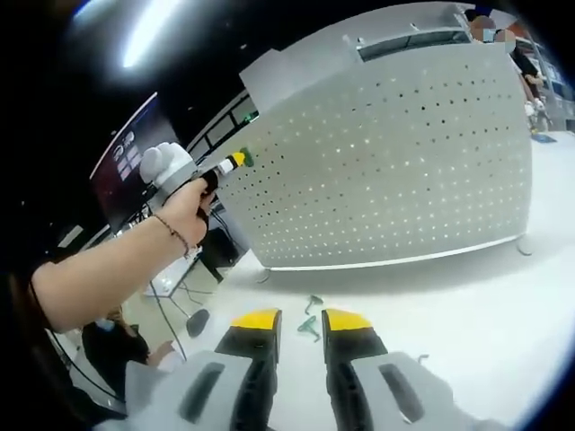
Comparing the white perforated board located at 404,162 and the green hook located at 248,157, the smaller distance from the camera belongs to the white perforated board.
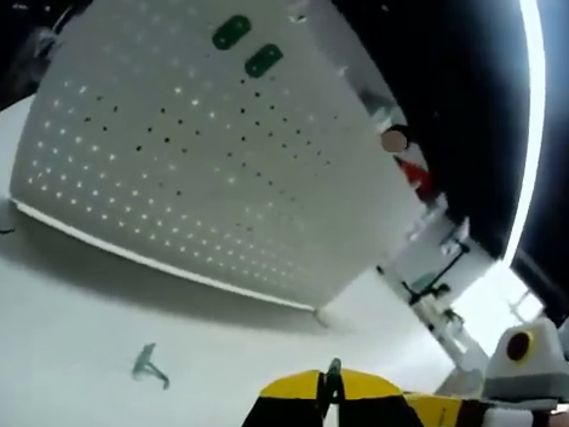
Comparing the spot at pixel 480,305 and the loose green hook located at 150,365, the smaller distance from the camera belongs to the loose green hook located at 150,365.
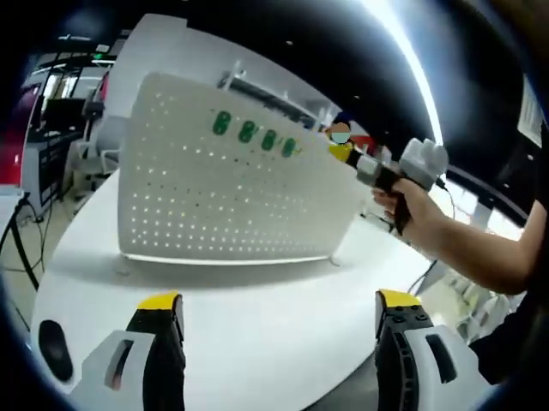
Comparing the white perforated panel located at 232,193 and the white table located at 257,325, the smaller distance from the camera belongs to the white table.
